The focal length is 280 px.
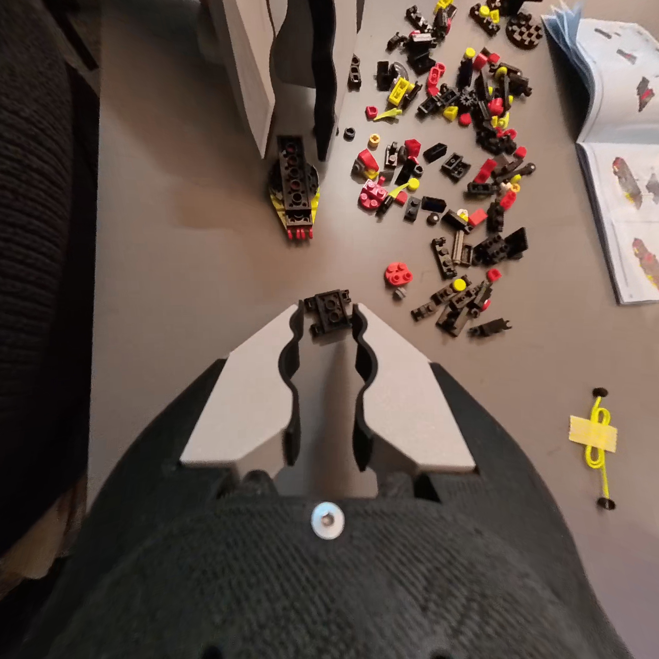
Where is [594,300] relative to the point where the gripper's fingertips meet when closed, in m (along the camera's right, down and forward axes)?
(0.192, -0.007, 0.048)

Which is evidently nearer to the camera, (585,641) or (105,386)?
(585,641)

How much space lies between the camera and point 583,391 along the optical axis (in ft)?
0.61

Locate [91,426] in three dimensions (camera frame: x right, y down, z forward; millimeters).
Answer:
(-125, 51, 145)

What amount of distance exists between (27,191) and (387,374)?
17.1 cm

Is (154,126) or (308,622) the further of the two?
(154,126)

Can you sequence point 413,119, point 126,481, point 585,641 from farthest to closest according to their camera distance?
point 413,119, point 126,481, point 585,641

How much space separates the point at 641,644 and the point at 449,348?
0.20 meters

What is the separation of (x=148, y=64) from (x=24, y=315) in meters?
0.18

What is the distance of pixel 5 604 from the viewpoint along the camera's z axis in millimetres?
209

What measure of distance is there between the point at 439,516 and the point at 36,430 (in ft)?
0.60

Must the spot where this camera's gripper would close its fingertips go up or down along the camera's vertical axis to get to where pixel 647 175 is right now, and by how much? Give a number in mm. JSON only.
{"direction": "up", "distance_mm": 110}

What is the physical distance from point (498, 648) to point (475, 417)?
4.4 centimetres

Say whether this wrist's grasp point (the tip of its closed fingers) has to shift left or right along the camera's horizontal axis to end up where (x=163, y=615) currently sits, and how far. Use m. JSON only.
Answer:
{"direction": "left", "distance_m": 0.024}

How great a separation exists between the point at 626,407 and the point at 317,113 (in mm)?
279

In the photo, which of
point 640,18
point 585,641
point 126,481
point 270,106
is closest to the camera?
point 585,641

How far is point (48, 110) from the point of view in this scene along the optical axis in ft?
0.43

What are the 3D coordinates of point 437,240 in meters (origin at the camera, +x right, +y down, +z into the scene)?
(0.073, -0.060, 0.186)

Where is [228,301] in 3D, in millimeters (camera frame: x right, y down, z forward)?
(-61, -17, 166)

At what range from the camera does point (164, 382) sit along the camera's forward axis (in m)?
0.15

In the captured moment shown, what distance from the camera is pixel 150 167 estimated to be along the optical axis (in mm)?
174

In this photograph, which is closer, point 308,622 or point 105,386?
point 308,622

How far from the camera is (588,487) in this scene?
175mm

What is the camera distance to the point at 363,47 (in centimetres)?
21.2

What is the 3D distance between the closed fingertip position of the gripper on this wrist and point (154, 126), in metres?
0.16

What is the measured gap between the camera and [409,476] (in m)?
0.06

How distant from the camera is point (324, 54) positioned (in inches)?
5.92
